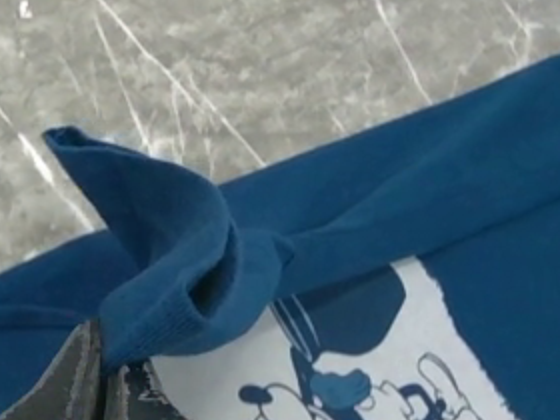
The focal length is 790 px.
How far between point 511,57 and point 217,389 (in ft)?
1.14

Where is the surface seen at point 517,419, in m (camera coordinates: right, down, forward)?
(0.116, 0.104, 0.406)

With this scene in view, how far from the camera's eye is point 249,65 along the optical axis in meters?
0.47

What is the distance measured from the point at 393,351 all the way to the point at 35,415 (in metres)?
0.32

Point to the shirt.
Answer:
(189,261)

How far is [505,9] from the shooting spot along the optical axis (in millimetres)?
606

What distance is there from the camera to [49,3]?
43.0cm

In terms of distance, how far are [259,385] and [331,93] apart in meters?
0.20

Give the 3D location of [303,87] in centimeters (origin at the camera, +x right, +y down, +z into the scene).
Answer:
(1.2, -7.2, 47.6)

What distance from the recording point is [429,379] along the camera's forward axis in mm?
397

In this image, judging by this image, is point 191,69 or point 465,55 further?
point 465,55

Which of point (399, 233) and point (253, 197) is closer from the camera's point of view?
point (253, 197)

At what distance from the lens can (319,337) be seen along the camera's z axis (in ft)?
1.25

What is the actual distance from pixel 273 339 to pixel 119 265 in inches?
3.18

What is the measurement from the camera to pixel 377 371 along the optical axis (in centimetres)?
38.6

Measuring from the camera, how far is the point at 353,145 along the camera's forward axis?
46.1 cm

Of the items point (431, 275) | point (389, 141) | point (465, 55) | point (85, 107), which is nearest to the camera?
point (85, 107)

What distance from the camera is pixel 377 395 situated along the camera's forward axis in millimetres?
379
